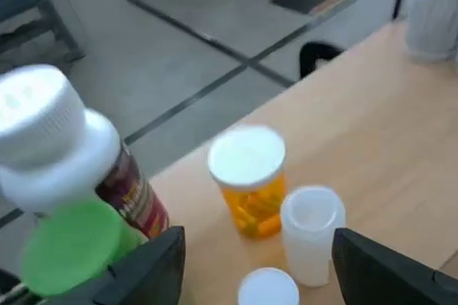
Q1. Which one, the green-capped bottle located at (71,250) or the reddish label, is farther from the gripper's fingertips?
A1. the reddish label

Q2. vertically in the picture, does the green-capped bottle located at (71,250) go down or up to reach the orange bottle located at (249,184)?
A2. up

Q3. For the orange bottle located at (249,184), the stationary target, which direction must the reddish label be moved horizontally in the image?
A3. right

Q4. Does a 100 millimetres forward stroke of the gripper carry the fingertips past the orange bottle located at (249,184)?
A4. yes

